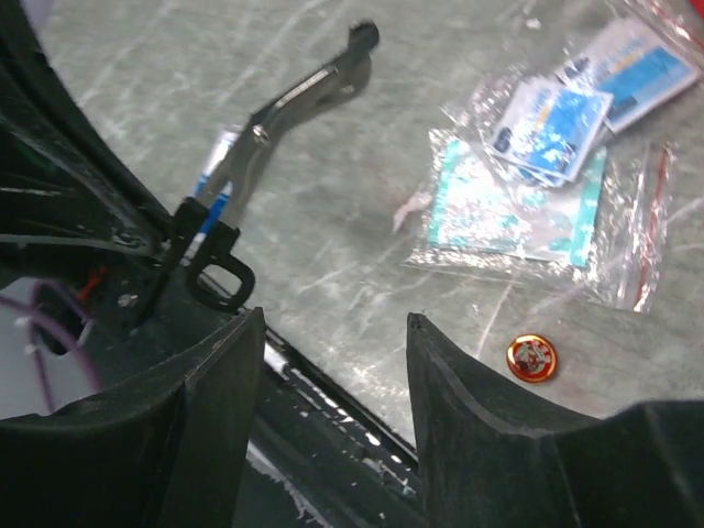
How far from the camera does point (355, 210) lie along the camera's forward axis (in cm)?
32.3

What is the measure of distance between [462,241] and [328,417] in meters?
0.141

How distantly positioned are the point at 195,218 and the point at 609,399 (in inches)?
8.67

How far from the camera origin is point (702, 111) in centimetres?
24.2

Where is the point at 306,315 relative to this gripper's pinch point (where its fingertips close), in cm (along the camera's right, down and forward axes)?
(-2.5, 1.7, 17.9)

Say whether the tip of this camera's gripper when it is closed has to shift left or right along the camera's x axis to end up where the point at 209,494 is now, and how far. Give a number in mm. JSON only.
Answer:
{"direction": "left", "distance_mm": 22}

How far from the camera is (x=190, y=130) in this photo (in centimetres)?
40.5

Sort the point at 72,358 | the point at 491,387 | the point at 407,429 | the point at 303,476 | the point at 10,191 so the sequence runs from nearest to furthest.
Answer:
1. the point at 491,387
2. the point at 10,191
3. the point at 407,429
4. the point at 303,476
5. the point at 72,358

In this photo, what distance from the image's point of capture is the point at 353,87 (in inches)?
6.57

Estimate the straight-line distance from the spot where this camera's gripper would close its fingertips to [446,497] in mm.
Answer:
74

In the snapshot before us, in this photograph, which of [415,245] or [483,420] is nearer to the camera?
[483,420]

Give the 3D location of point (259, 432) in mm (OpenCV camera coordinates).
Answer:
(-64, 116, 329)

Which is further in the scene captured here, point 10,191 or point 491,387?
point 10,191

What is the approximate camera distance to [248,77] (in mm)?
384

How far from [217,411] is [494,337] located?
0.206 m

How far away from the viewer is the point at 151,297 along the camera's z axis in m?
0.387

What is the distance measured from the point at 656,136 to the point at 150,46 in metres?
0.425

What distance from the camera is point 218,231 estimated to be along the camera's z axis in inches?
7.98

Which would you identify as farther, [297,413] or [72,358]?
[72,358]

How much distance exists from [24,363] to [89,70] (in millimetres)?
298

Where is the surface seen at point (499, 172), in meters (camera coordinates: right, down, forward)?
(0.085, -0.053, 0.273)

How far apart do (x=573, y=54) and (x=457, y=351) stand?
9.26 inches

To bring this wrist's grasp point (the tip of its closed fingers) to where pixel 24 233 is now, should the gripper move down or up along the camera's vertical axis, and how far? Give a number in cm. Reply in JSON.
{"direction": "up", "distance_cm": 3.0}

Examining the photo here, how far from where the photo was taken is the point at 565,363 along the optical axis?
9.97 inches

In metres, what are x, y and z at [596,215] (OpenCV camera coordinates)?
(0.131, -0.026, 0.255)

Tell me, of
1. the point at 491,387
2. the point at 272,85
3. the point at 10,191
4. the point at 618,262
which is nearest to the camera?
the point at 491,387

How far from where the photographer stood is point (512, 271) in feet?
0.891
